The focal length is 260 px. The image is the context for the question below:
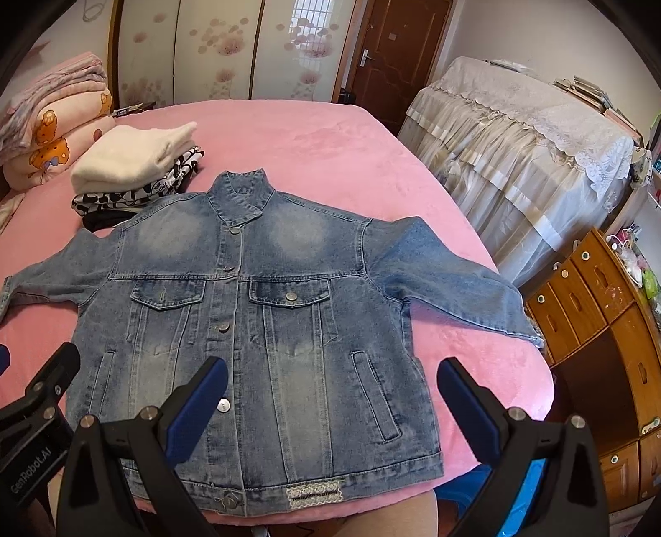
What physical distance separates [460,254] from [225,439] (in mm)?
554

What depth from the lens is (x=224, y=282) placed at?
1.204 ft

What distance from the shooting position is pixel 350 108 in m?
1.298

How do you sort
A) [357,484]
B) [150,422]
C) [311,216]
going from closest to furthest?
[150,422] < [357,484] < [311,216]

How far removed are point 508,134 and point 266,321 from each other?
4.274 ft

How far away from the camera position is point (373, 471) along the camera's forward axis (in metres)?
0.228

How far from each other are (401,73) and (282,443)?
320.0 centimetres

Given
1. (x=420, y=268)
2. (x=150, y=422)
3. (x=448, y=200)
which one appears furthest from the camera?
(x=448, y=200)

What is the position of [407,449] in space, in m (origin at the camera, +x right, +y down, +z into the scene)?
(0.094, 0.221, 0.246)

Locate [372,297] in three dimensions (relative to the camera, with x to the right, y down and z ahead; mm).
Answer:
(65, 45, 391)

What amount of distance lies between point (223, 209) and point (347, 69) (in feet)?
8.451

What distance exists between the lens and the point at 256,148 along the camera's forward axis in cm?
72.8

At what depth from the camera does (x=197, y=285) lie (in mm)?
353

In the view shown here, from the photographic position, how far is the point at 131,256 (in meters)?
0.359

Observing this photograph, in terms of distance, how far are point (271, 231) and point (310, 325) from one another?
0.679 ft

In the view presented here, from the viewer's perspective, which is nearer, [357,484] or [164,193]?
[357,484]

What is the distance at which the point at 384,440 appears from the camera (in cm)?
25.6

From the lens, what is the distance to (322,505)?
7.82 inches

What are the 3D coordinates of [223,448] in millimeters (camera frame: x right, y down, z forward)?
(-121, 198, 213)

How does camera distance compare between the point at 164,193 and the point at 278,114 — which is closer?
the point at 164,193

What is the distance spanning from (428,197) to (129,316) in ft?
2.398

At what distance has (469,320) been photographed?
37.5 centimetres

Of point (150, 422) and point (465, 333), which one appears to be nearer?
point (150, 422)
